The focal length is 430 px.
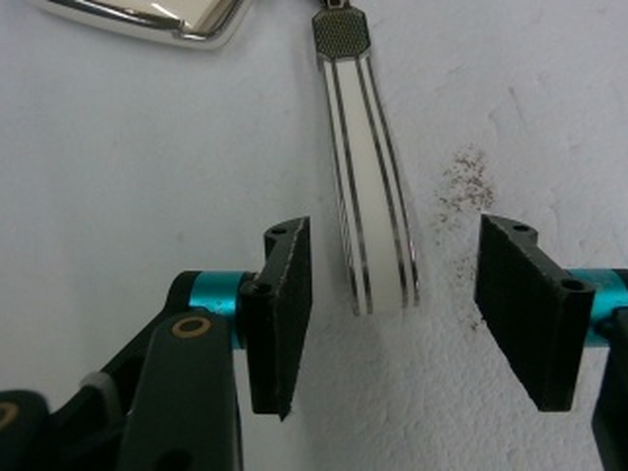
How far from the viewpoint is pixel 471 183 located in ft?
0.411

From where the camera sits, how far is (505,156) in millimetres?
126

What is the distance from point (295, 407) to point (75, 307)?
7.0cm

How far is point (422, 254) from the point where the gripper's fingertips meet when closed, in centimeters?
1.9

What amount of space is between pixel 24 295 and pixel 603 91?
186 millimetres

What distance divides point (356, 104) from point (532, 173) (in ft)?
0.192

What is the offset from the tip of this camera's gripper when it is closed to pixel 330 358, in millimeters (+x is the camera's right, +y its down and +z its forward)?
(-14, 27, 12)

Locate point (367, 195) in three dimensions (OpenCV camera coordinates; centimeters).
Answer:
(1.4, -1.0, 10.7)

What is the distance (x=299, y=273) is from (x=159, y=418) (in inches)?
1.69

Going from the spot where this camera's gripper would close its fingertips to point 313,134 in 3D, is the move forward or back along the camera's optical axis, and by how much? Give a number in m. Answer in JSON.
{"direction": "forward", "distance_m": 0.019}

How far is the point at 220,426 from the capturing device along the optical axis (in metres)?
0.050

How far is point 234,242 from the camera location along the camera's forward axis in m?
0.128

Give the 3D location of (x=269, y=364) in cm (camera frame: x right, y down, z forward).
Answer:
(-0.7, 2.2, 7.2)

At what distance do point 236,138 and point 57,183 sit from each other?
0.178ft

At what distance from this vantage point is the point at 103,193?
0.432 ft

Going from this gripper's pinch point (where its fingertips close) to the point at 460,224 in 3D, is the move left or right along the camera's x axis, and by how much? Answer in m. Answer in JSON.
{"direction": "right", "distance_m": 0.025}

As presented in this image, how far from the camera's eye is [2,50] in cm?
13.8

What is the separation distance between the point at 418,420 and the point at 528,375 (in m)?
0.050

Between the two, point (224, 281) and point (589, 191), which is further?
point (589, 191)

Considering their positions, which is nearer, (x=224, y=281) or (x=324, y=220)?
(x=224, y=281)

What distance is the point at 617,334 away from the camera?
0.063 metres

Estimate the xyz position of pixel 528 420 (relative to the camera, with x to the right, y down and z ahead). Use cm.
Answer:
(6.2, 5.4, 11.7)

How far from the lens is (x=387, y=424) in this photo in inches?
4.72

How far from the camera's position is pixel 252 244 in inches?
5.02

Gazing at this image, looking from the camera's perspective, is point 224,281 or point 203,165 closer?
point 224,281
